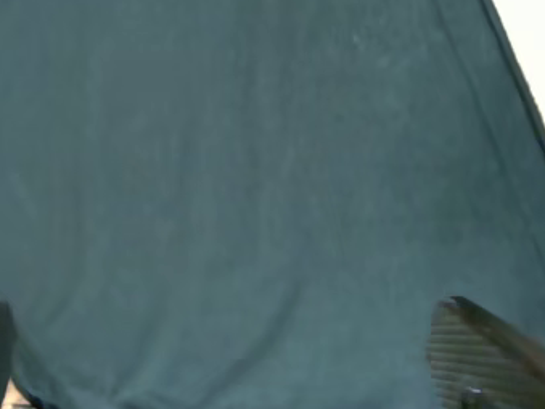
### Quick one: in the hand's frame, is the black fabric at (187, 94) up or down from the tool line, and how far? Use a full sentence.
The TCP, moving up or down in the end effector's frame to center on the black fabric at (187, 94), needs to go 1.5 in down.

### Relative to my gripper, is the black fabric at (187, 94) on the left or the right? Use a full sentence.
To line up with the black fabric at (187, 94), the gripper must shift left.

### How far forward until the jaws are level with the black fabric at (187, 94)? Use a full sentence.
The along-axis distance from the fingertips to the black fabric at (187, 94) works out to 8.7 in.

